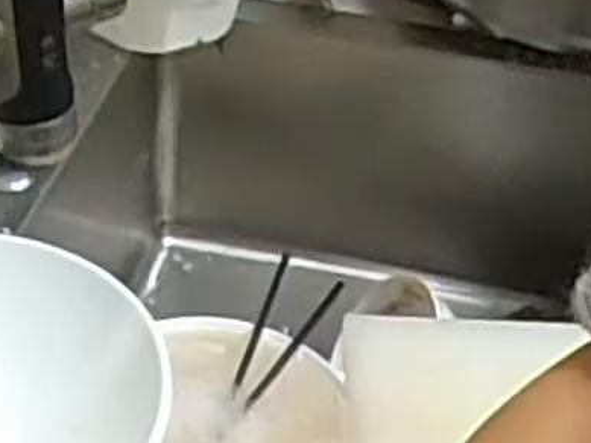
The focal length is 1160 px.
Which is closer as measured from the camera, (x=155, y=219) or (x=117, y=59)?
(x=117, y=59)

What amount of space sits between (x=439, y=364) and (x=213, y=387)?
307mm

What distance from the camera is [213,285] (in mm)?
1108

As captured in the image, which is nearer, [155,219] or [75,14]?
[75,14]

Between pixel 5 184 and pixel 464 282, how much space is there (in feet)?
1.486

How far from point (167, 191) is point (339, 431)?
33.2 cm

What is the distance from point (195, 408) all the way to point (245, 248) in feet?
0.914

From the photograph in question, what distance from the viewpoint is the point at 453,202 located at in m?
1.150

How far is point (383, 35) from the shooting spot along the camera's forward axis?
988 millimetres

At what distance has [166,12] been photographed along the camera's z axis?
890mm

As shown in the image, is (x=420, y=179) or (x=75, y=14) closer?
(x=75, y=14)

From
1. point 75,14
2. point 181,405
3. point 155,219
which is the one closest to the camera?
point 75,14

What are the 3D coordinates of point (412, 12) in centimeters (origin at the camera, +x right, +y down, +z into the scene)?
(9.6, -17.0, 97.4)

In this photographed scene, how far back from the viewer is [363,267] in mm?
1068

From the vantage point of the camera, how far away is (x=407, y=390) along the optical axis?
0.615 meters

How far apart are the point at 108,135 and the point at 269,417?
30.4cm

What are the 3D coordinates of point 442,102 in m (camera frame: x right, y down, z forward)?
(0.127, -0.102, 1.023)

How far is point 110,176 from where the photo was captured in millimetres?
1046

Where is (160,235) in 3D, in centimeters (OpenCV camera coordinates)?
(-12.9, 1.4, 110.1)

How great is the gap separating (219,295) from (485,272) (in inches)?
11.04

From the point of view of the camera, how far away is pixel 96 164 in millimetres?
1032

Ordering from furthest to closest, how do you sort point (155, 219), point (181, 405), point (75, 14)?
1. point (155, 219)
2. point (181, 405)
3. point (75, 14)

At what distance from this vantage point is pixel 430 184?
1.147m
